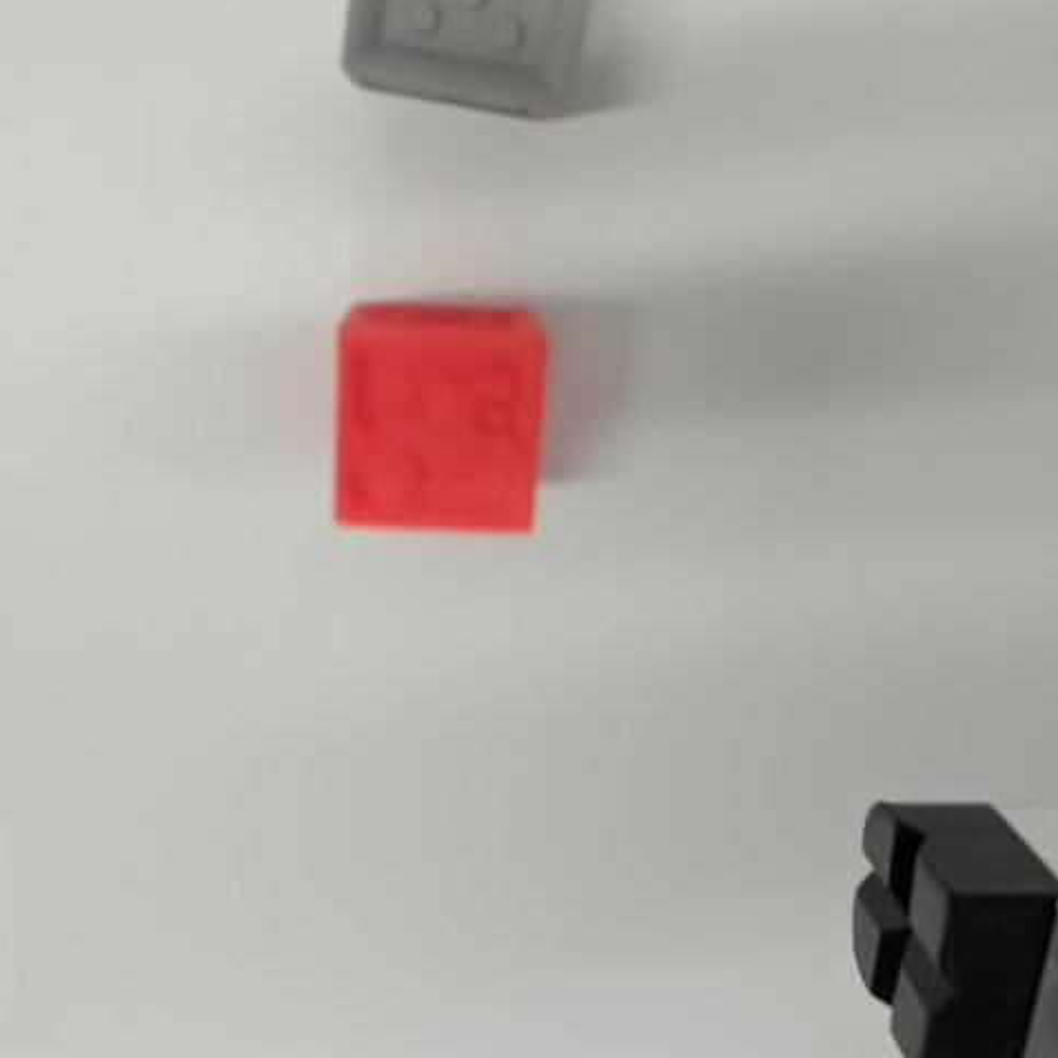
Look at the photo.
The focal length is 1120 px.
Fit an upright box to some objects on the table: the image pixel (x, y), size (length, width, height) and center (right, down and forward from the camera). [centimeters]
red block: [440, 409], [5.5, 5.2, 5.6], [-2.5, -3.5, 31.6] cm

